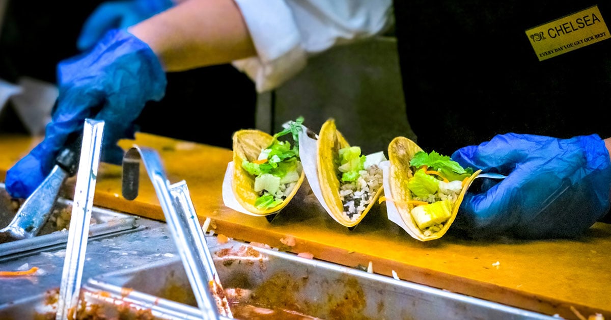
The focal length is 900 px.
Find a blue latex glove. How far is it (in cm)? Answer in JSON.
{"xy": [98, 98], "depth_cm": 98.3}
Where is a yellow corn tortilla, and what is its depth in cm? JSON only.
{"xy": [331, 171], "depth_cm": 83.8}
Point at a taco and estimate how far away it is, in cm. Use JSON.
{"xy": [347, 176], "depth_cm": 83.9}
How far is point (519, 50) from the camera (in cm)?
88.4
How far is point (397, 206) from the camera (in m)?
0.793
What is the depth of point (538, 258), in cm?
78.4
